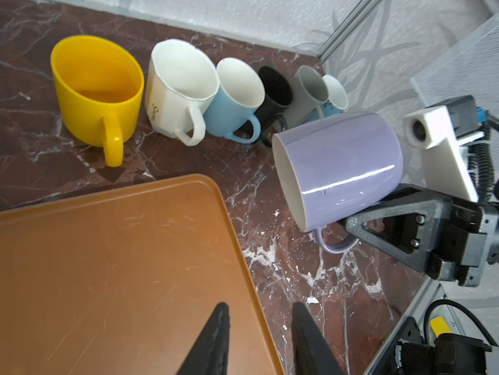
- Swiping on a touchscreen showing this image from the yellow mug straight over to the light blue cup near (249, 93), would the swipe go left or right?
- Right
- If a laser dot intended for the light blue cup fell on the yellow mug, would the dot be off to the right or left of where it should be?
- Left
